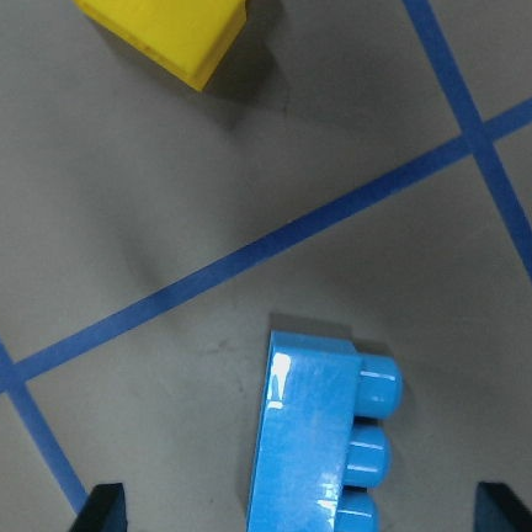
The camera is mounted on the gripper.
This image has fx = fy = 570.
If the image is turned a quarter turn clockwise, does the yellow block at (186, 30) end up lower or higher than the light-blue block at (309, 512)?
higher

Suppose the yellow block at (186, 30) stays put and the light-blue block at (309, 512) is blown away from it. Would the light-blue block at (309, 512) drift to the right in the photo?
yes

